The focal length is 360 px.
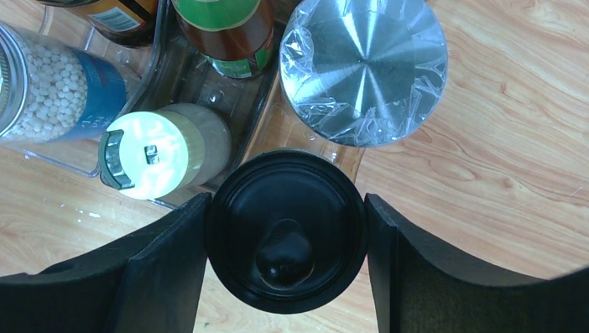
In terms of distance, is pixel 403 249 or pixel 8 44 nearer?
pixel 403 249

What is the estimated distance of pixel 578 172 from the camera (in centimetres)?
31.4

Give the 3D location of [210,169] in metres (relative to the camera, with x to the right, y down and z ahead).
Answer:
(-0.056, 0.001, 0.242)

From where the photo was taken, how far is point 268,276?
108 millimetres

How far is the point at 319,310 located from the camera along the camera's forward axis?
0.319m

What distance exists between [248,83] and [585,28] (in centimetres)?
29.3

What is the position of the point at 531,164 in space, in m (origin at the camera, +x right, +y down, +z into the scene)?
(0.209, -0.002, 0.312)

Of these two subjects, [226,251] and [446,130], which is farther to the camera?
[446,130]

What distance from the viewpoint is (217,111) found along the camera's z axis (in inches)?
11.64

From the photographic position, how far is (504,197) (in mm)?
314

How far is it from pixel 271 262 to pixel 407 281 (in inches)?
1.61

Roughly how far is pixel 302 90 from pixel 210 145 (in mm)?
107

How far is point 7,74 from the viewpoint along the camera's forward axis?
5.64 inches

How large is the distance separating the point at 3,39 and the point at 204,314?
249 millimetres

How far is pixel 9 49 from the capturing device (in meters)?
0.147

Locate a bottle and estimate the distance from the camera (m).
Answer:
(285,195), 0.133 m

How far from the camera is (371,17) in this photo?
0.460ft

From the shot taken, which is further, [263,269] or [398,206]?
[398,206]
